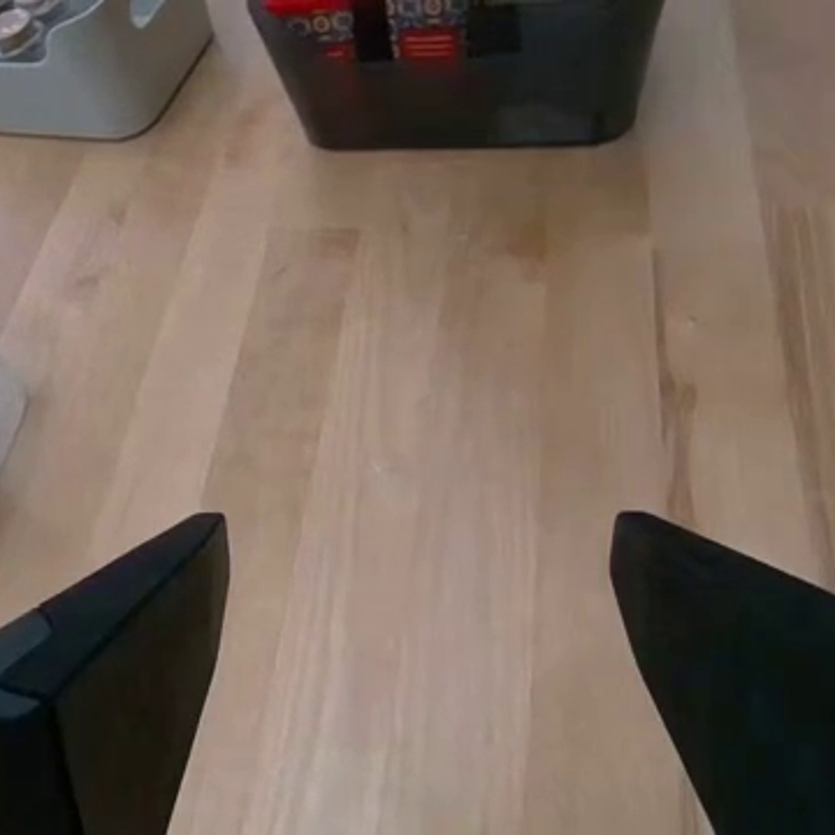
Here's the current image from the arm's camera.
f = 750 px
Q1. What planar move lines the claw up with the dark bin near 548,93, no forward motion (mm)? Digits only. Use signs: + is left and up.
A1. -87, +82

Q2. What lateral correction lines the TCP up with the white bin near 89,89 (mm)? Digits only. Count left as positive.
A2. +159

Q3. what's the forward distance to the white bin near 89,89 from the fingertips along the tool axis
Give it in mm. Digits only.
A3. 373

Q4. How much does the wrist need to advance for the fingertips to be even with the dark bin near 548,93 (mm)? Digits only.
A4. 296

